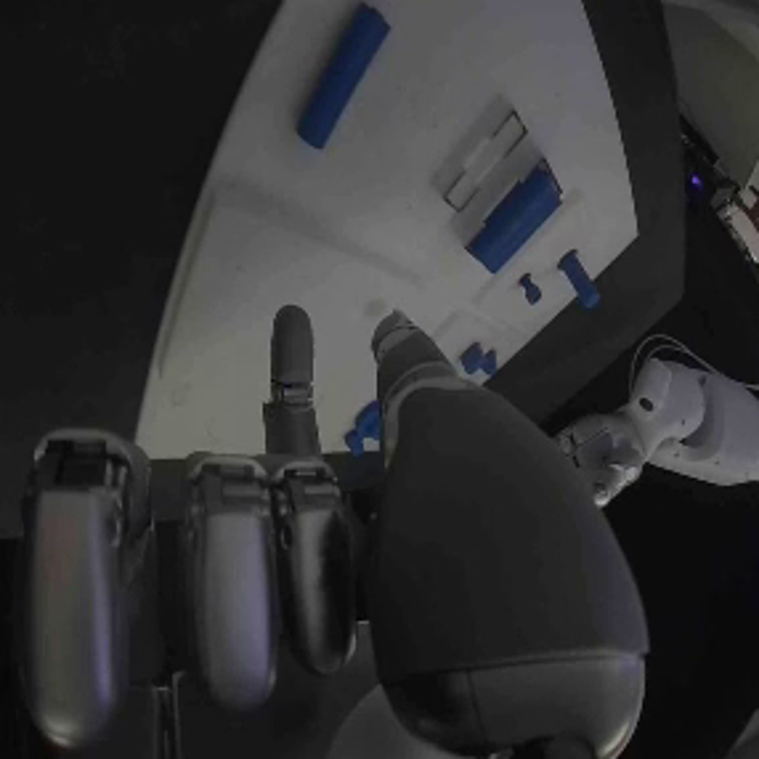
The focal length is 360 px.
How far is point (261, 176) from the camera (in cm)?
14.7
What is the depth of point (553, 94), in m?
0.156
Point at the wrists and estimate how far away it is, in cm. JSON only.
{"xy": [648, 407], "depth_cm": 37.4}
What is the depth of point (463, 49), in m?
0.128
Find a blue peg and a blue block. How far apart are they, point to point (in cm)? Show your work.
Blue peg: at (343, 75), depth ≈ 11.5 cm
Blue block: at (518, 213), depth ≈ 18.5 cm
Gap in the image plane ≈ 10.1 cm
Depth gap = 18.5 − 11.5 = 7.0 cm
Total distance = √(gap in the image plane² + depth gap²) = √(10.1² + 7.0²) = 12.3 cm
